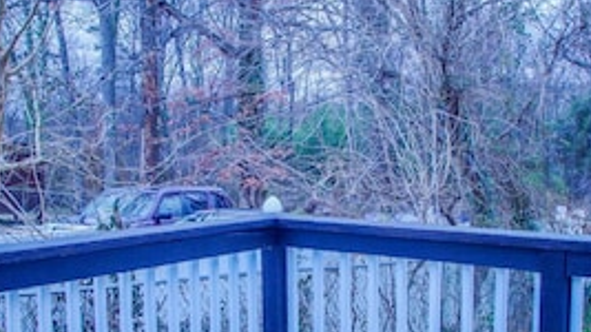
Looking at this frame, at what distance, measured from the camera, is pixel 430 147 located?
5.90 m

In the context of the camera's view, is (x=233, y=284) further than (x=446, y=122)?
No

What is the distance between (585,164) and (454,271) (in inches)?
133

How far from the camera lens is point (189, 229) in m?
2.73

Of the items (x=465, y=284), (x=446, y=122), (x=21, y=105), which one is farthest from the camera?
(x=446, y=122)

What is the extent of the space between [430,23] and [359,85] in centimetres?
76

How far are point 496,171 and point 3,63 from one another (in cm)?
420

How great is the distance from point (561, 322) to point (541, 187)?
4852mm

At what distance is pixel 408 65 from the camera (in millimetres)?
5988

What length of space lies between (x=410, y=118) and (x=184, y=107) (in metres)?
2.69

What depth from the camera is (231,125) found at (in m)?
7.08

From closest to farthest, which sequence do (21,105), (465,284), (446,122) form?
(465,284)
(21,105)
(446,122)

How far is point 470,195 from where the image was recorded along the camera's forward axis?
6.29 meters

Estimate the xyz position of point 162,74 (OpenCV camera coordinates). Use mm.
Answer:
(-1413, -965, 7598)

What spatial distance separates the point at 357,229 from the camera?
290 cm

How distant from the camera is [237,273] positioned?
119 inches

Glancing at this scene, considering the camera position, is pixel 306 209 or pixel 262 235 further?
pixel 306 209

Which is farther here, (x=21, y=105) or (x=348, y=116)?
(x=348, y=116)

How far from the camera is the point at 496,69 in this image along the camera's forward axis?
6.18 metres

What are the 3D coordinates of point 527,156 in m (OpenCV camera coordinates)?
(2.19, -0.08, 6.70)

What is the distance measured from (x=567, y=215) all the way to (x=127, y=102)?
4.69 metres

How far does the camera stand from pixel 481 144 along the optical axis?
6.22 metres

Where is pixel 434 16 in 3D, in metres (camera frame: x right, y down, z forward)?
(1.14, -1.21, 5.90)
